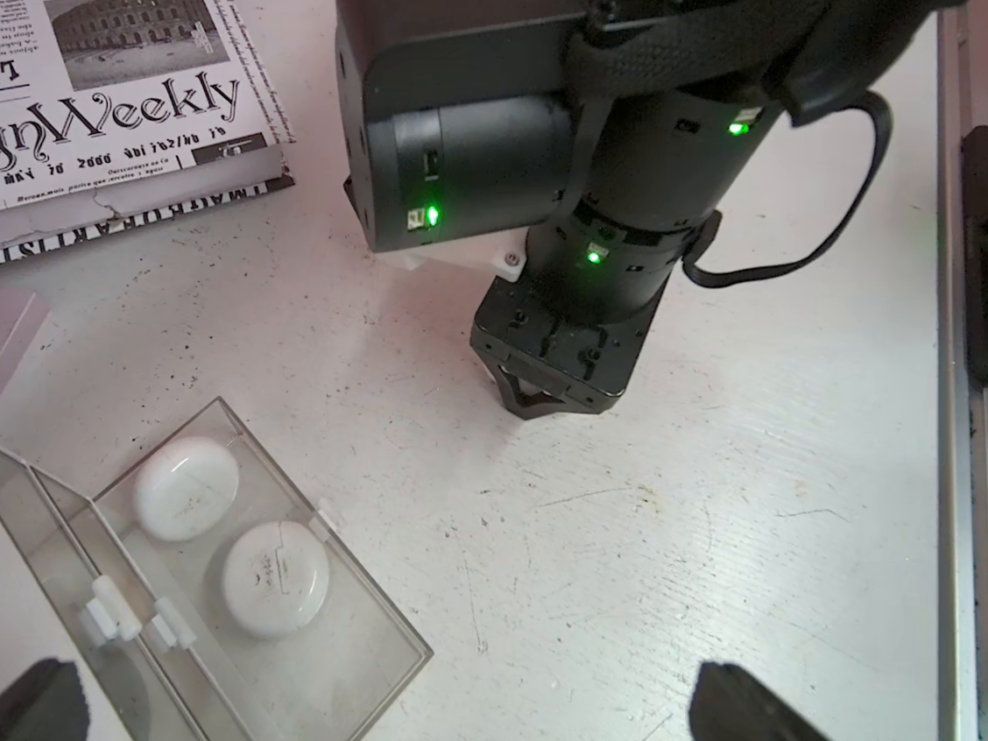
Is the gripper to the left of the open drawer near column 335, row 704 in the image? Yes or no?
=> no
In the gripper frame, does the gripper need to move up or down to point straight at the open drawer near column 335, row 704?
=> down
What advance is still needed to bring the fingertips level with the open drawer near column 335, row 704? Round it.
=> 4 inches
